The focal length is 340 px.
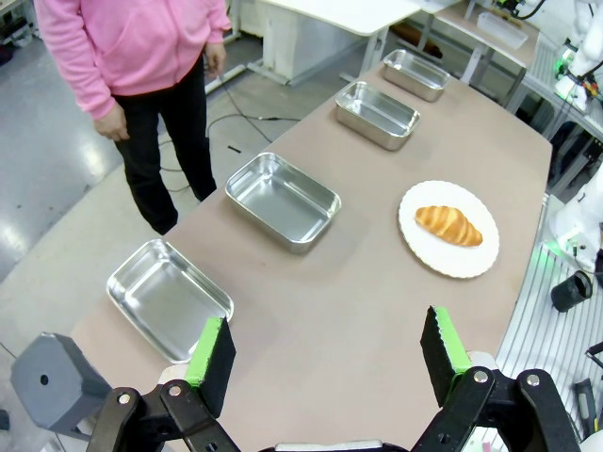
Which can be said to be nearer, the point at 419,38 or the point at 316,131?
the point at 316,131

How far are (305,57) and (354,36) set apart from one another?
62.3 centimetres

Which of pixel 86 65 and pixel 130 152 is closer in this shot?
pixel 86 65

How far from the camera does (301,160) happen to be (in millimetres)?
699

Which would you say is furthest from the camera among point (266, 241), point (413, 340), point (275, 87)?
point (275, 87)

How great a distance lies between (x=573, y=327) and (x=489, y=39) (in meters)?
1.38

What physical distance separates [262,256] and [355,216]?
7.64 inches

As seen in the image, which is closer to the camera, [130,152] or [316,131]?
[316,131]

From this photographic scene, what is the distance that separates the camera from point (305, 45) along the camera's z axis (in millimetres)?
2044

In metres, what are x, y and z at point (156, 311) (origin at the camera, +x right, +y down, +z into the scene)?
(-0.232, 0.128, 0.505)

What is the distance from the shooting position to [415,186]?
67.1 centimetres

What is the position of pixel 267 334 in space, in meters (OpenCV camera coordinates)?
(-0.053, 0.160, 0.508)

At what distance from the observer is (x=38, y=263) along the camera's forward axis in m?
1.43

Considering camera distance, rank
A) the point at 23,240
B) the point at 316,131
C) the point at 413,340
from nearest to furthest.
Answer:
the point at 413,340 < the point at 316,131 < the point at 23,240

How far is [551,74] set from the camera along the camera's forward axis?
1477mm

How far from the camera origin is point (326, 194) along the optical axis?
23.74 inches

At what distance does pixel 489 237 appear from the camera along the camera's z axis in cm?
62.8

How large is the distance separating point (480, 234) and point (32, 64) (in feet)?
12.64

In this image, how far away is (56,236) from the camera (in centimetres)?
152.3

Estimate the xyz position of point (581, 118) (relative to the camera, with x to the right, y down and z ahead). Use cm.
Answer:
(148.8, -60.0, 129.9)

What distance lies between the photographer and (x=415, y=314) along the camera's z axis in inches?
21.54

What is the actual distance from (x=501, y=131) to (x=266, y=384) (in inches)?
35.69

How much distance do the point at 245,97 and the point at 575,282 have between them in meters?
2.09
